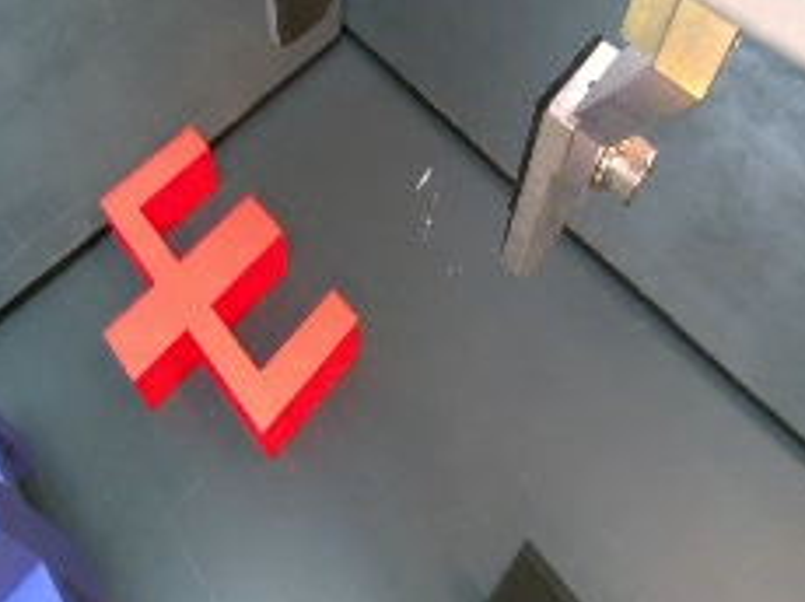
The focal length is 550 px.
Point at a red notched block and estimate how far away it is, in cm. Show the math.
Location: (194, 302)
Endpoints: (110, 197), (303, 418)
Span in the image = √((303 - 110)² + (418 - 197)²) = 293 px
Actual span ≈ 15.5 cm
Depth = focal length · actual span / span in the image = 550 · 15.5 / 293 = 29.1 cm
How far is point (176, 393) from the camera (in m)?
0.31
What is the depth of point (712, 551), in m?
0.27
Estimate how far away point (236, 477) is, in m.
0.29
